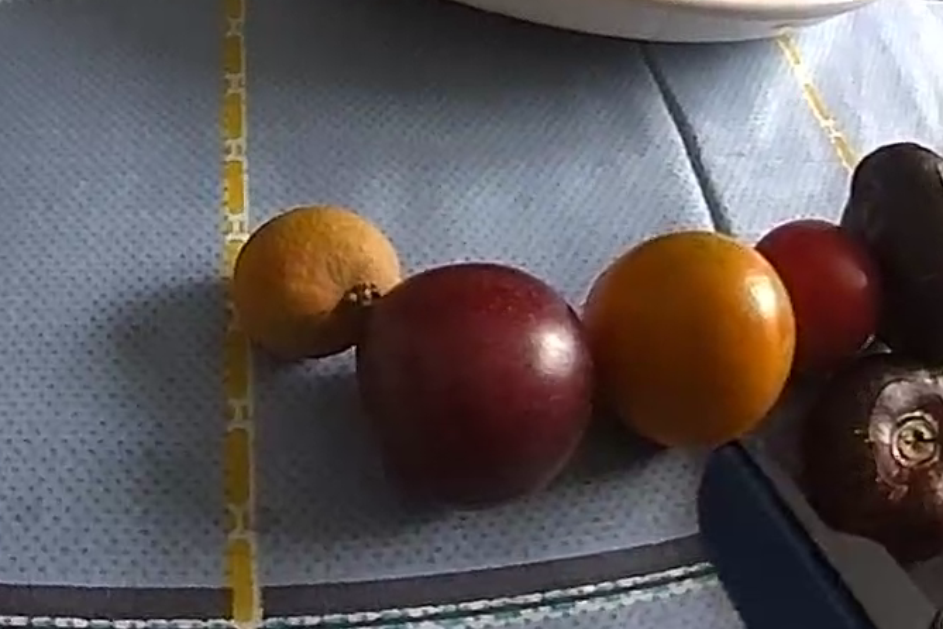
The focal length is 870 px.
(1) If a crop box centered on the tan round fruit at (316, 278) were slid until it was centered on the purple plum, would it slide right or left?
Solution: right
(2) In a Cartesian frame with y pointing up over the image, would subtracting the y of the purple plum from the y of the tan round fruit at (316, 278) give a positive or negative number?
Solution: positive
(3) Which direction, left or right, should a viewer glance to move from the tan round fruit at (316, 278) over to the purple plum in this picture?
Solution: right
